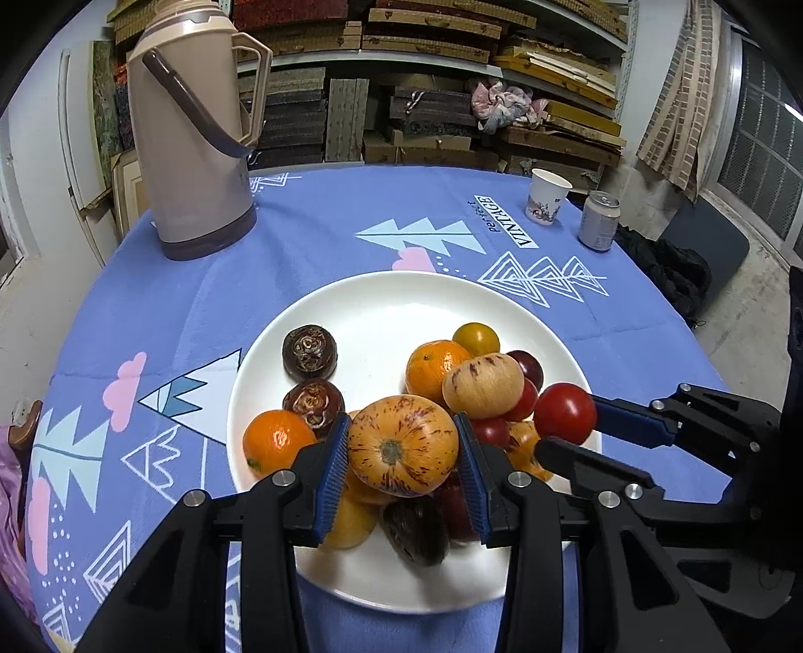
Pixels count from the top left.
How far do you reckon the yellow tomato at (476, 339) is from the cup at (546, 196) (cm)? approx. 36.1 centimetres
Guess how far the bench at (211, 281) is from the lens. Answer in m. approx. 0.304 metres
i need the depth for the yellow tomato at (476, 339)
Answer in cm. approx. 21.9 centimetres
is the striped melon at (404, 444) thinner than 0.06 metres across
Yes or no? yes
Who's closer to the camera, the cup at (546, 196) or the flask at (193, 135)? the flask
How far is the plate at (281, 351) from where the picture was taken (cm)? approx. 21.9 centimetres
